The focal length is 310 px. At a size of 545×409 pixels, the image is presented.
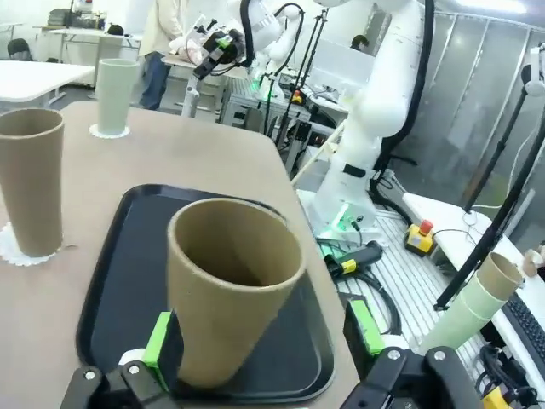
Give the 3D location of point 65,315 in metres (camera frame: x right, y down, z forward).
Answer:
(-0.202, 0.105, 0.253)

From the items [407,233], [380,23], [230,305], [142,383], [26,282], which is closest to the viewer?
[142,383]

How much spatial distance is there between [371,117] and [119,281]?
578 millimetres

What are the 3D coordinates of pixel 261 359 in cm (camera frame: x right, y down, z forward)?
(-0.6, 14.9, 28.7)

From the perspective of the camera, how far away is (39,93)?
2.435 ft

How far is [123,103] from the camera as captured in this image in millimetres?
586

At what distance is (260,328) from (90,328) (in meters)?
0.179

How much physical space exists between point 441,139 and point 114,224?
3232 millimetres

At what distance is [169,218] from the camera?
0.435 metres

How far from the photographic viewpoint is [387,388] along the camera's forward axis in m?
0.082

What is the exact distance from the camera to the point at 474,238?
924 mm

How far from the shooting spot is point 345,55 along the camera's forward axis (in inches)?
75.76

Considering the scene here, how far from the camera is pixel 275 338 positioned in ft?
1.030

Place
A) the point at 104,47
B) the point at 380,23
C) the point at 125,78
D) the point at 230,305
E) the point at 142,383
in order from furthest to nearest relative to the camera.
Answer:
the point at 380,23
the point at 104,47
the point at 125,78
the point at 230,305
the point at 142,383

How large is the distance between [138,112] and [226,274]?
694 mm

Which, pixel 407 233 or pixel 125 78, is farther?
pixel 407 233

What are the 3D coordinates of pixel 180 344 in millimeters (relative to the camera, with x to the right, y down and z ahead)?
(-39, 61, 129)

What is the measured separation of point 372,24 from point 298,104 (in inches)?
131.61

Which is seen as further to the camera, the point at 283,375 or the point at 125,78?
the point at 125,78

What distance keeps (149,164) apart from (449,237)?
0.878 m

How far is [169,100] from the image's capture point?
3375 millimetres

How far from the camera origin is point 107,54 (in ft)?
10.188

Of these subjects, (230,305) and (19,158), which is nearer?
(230,305)
